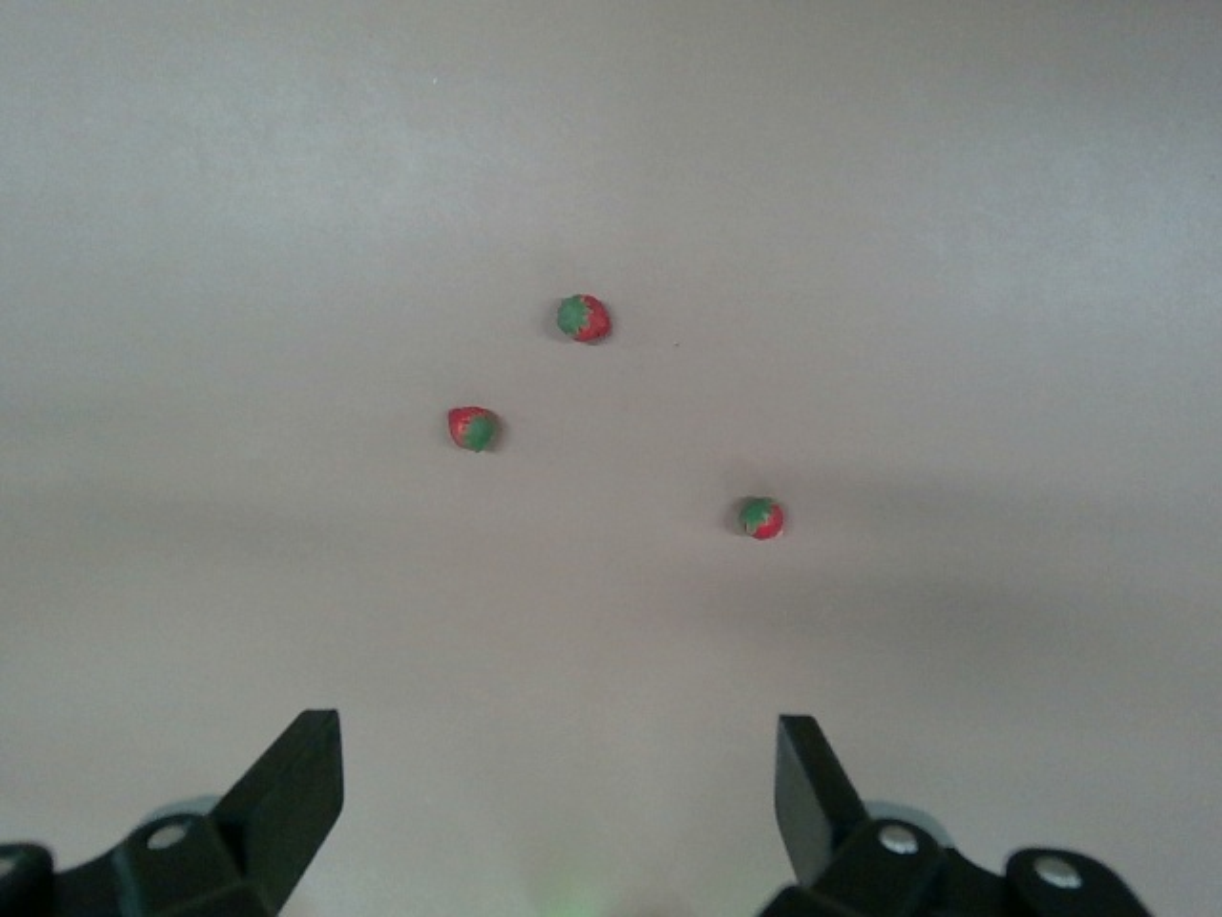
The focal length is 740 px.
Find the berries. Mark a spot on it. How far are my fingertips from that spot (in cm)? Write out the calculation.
Where the fingertips would meet: at (567, 730), depth: about 16.4 cm
Berries: at (474, 430), depth: about 53.4 cm
Forward = object depth - fingertip depth = 53.4 - 16.4 = 37.0 cm
Right of the fingertips: about -9.1 cm
Down from the fingertips: about -8.2 cm
Straight-line distance = sqrt(forward^2 + right^2 + down^2) = sqrt(37.0^2 + (-9.1)^2 + (-8.2)^2) = 39.0 cm
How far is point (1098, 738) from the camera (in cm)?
60.7
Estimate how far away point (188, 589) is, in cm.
59.9
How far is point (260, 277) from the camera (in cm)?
53.8
